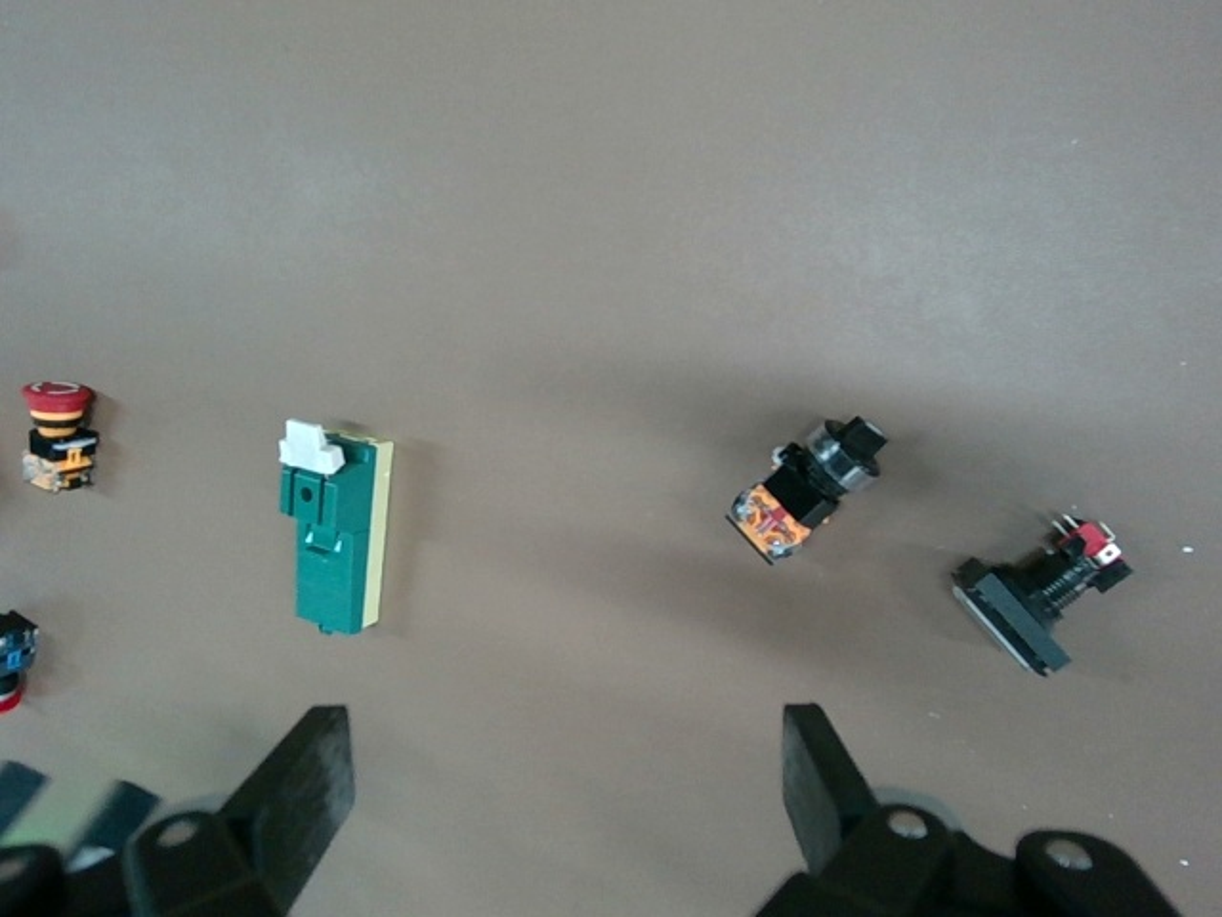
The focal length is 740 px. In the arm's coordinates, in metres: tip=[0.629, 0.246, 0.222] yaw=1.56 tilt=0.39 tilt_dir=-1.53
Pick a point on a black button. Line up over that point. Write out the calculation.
Black button: at (806, 490)
Going straight down, the gripper lands at: (752, 530)
Offset right in the picture ≈ 0.025 m
Offset up in the picture ≈ 0.021 m
Picture right, in the arm's axes = (cos(yaw), sin(yaw)) = (cos(1.56), sin(1.56)) = (0.011, 1.000)
Picture up, in the arm's axes = (-sin(yaw), cos(yaw)) = (-1.000, 0.011)
Move = offset right × picture right + offset up × picture up = 0.025 × (0.011, 1.000) + 0.021 × (-1.000, 0.011) = (-0.021, 0.025) m
Goal = tip + move = (0.629, 0.246) + (-0.021, 0.025) = (0.608, 0.271) m
Length of the move = √((-0.021)² + 0.025²) = 0.033 m
Lined up before moving (within 0.02 m)? 0.033 ≥ 0.02, so no
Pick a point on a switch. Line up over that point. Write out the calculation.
Switch: at (337, 530)
Going straight down, the gripper lands at: (752, 530)
Offset right in the picture ≈ -0.241 m
Offset up in the picture ≈ -0.015 m
Picture right, in the arm's axes = (cos(yaw), sin(yaw)) = (cos(1.56), sin(1.56)) = (0.011, 1.000)
Picture up, in the arm's axes = (-sin(yaw), cos(yaw)) = (-1.000, 0.011)
Move = offset right × picture right + offset up × picture up = -0.241 × (0.011, 1.000) + (-0.015) × (-1.000, 0.011) = (0.012, -0.241) m
Goal = tip + move = (0.629, 0.246) + (0.012, -0.241) = (0.641, 0.005) m
Length of the move = √(0.012² + (-0.241)²) = 0.241 m
Lined up before moving (within 0.02 m)? 0.241 ≥ 0.02, so no
